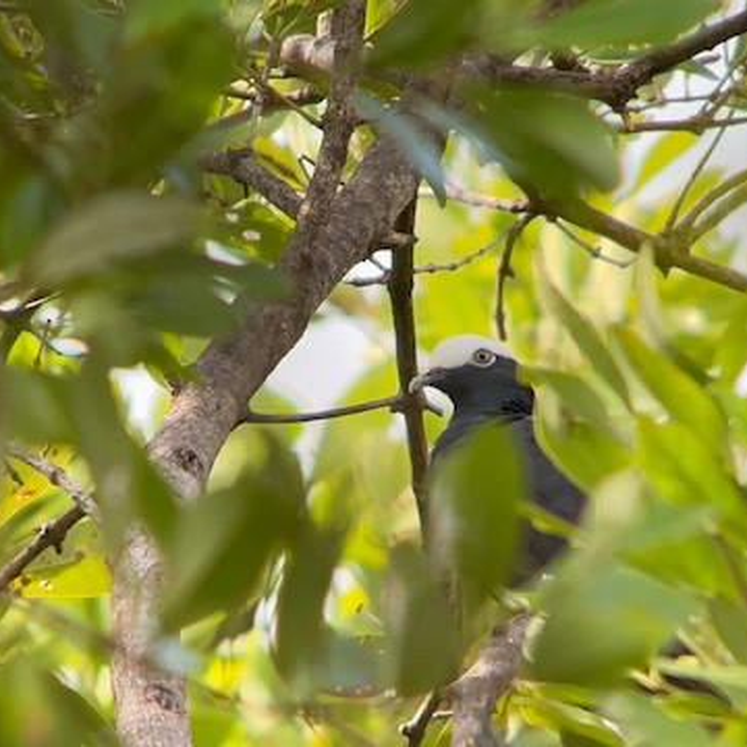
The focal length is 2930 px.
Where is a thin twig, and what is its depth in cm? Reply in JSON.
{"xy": [409, 360], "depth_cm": 138.9}
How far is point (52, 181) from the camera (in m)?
0.793
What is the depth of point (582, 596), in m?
0.806
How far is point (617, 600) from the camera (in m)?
0.809
